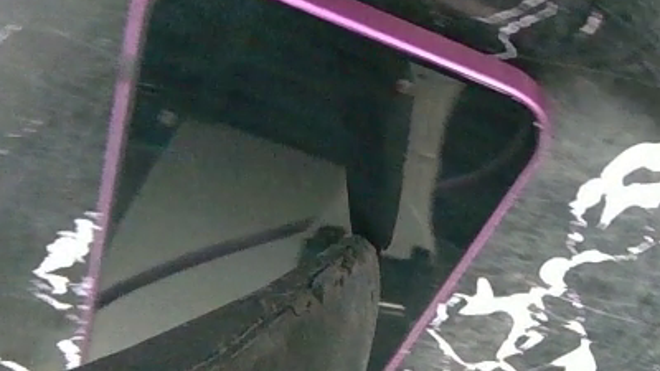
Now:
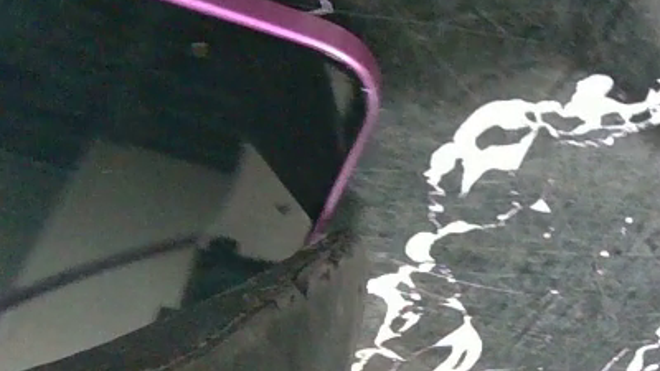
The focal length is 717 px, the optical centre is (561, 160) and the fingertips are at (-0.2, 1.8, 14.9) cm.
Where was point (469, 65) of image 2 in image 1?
[627, 110]
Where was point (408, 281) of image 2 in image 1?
[539, 302]
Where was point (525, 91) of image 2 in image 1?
out of view
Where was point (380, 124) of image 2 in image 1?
[539, 157]
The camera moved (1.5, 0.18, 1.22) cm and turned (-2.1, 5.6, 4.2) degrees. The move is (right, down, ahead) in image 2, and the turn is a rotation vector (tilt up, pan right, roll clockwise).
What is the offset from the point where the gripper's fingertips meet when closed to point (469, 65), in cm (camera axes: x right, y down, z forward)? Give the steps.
Same point in image 1: (627, 110)
Lens distortion: small
With the camera's turn undone = (627, 110) rotated by (2.1, -5.6, -4.2) degrees = (552, 82)
Shift in x = 552 - 469 = 83 px
Pixels from centre = 552 - 561 = -9 px
Depth = (focal length × move right - pixels from centre × move ahead) / shift = (717 × 1.5 - (-9) × 1.22) / 83 = (1075.5 - (-10.98)) / 83 = 1086.48 / 83 = 13.1 cm
Right of the camera = (x - centre x) × depth / focal length = (469 - 561) × 13.1 / 717 = -1.7 cm
Down from the camera = (y - centre y) × depth / focal length = (65 - 160) × 13.1 / 717 = -1.7 cm
Offset = (right, down, depth) - fingertips = (-1.7, -1.7, 13.1) - (-0.2, 1.8, 14.9) = (-1.5, -3.5, -1.8) cm
Between the fingers? no
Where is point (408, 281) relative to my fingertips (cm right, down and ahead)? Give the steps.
Same point in image 1: (539, 302)
Lens distortion: small
With the camera's turn undone = (539, 302) rotated by (2.1, -5.6, -4.2) degrees = (478, 280)
Shift in x = 478 - 408 = 70 px
Pixels from centre = 478 - 561 = -83 px
Depth = (focal length × move right - pixels from centre × move ahead) / shift = (717 × 1.5 - (-83) × 1.22) / 70 = (1075.5 - (-101.26)) / 70 = 1176.76 / 70 = 16.8 cm
Right of the camera = (x - centre x) × depth / focal length = (408 - 561) × 16.8 / 717 = -3.6 cm
Down from the camera = (y - centre y) × depth / focal length = (281 - 160) × 16.8 / 717 = 2.8 cm
Offset = (right, down, depth) - fingertips = (-3.6, 2.8, 16.8) - (-0.2, 1.8, 14.9) = (-3.4, 1.0, 1.9) cm
Between the fingers? no
